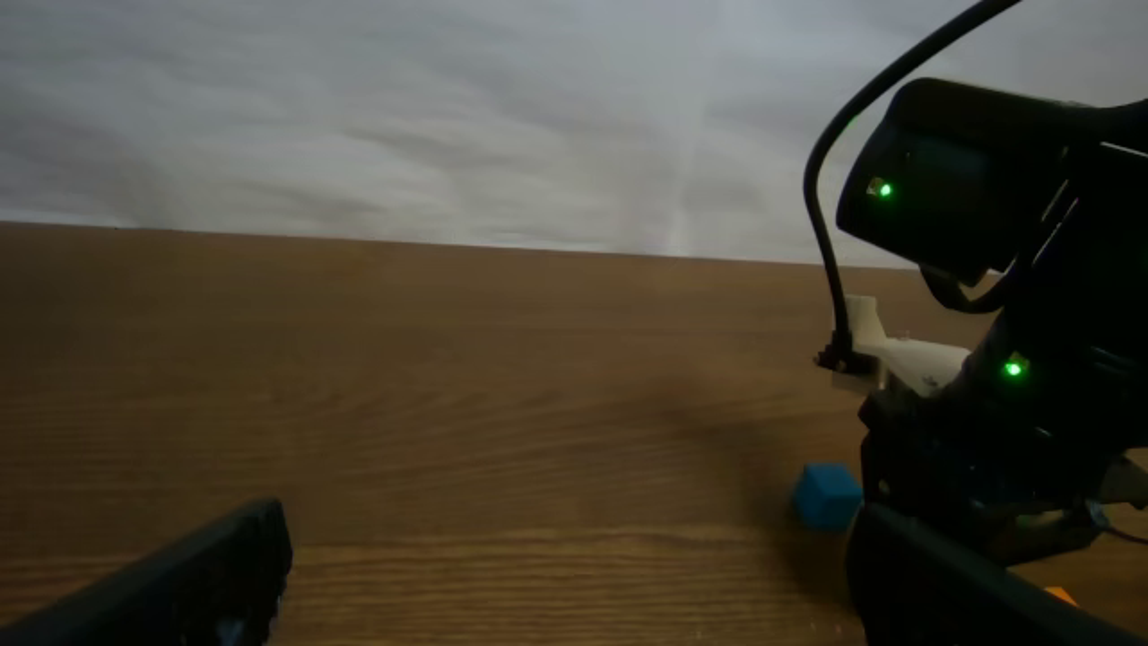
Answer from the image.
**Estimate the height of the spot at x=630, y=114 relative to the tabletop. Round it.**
Its height is 15 centimetres.

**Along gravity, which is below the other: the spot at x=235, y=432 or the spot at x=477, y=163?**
The spot at x=235, y=432 is lower.

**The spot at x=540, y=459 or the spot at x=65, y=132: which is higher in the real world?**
It's the spot at x=65, y=132.

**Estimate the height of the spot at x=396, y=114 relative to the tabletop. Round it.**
It's 13 centimetres up.

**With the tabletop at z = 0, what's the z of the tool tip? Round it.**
The tips are 18 centimetres up.

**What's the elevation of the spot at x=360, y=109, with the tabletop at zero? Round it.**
It's 13 centimetres up.

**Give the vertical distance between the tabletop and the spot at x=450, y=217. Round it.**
It's 3 centimetres up.

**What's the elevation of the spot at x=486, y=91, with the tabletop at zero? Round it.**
Its height is 16 centimetres.

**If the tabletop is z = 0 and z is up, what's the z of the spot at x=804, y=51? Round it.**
It's 23 centimetres up.

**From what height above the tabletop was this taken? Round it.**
The camera is at 26 centimetres.

